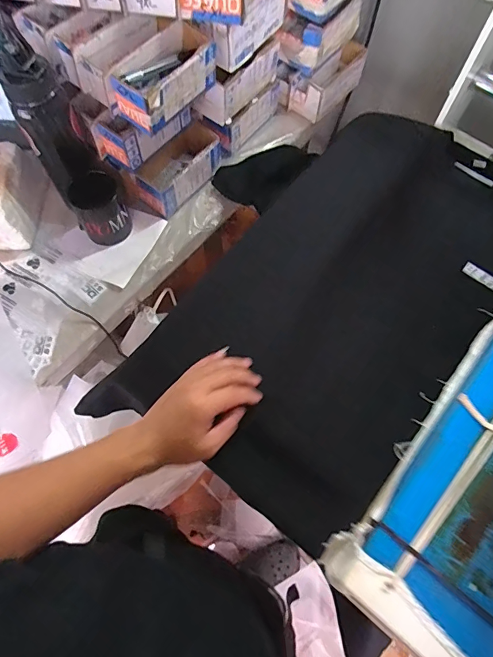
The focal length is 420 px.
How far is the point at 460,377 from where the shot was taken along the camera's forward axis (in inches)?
16.45

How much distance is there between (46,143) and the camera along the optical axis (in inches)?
25.39

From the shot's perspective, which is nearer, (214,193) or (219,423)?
(219,423)

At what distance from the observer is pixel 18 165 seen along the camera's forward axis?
69.1 cm

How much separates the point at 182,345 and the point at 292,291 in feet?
0.573

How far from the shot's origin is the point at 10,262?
725 millimetres

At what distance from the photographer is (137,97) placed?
57.2 cm

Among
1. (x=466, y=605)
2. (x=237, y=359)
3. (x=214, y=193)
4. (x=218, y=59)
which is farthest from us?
(x=214, y=193)

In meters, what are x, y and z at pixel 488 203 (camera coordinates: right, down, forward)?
(0.360, -0.187, 0.629)

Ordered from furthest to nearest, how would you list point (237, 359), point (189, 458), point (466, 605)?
point (237, 359)
point (189, 458)
point (466, 605)

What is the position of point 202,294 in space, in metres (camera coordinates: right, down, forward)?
(-0.061, -0.046, 0.582)

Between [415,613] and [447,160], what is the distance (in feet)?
2.022

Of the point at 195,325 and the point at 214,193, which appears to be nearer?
the point at 195,325

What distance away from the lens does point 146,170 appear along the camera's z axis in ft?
2.459

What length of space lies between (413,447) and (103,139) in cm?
63.0

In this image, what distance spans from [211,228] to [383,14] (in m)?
0.524

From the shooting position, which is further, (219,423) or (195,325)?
(195,325)

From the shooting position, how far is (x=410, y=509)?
0.357 metres

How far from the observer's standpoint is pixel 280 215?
59.1 cm

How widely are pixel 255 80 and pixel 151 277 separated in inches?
15.44

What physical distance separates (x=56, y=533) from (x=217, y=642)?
216 millimetres

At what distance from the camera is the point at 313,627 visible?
1136 mm

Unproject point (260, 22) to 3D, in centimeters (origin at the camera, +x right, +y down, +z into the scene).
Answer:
(2.2, -48.9, 67.3)
